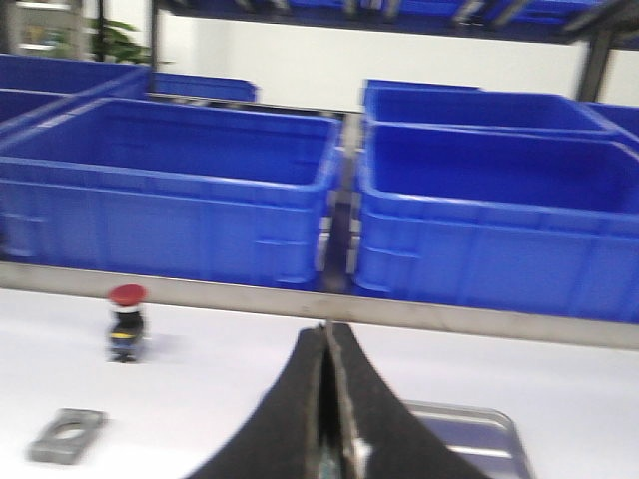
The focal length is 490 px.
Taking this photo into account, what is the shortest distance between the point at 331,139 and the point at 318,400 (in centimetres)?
63.9

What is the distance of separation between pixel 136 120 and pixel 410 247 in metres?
0.515

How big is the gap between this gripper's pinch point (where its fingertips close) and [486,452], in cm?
36.4

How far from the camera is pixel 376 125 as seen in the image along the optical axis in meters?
0.770

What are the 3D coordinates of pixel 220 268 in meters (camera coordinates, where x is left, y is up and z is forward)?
(0.129, -0.050, 0.610)

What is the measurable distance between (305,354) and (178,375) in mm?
435

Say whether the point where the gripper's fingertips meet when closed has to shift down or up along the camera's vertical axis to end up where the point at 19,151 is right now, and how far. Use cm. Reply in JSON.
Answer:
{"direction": "up", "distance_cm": 13.0}

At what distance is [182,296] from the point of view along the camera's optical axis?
619 mm

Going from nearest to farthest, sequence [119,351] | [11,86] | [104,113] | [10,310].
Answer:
[119,351]
[10,310]
[104,113]
[11,86]

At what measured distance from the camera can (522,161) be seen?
771 mm

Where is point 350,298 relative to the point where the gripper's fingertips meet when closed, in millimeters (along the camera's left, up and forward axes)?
(-33, -54, 480)

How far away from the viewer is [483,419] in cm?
45.1

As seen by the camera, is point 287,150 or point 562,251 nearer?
point 562,251

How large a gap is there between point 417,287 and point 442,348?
7.6cm

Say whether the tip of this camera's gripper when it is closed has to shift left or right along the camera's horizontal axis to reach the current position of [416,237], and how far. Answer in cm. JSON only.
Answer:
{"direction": "right", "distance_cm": 10.6}

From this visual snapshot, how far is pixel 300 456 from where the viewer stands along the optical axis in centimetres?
6.7

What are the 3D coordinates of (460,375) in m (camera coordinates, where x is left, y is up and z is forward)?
(-0.145, -0.155, 0.519)

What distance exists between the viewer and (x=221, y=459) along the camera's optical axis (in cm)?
6.7

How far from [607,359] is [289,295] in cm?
37.6

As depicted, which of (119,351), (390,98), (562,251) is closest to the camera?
(119,351)

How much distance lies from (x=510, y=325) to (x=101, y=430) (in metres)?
0.450

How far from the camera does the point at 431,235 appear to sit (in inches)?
21.89

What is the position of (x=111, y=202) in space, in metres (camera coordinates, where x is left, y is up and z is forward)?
(0.251, 0.032, 0.581)

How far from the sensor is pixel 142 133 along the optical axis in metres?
0.815

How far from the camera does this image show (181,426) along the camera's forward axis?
42.7 centimetres

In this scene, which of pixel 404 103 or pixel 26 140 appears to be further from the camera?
pixel 404 103

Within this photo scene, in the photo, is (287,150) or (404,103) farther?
(404,103)
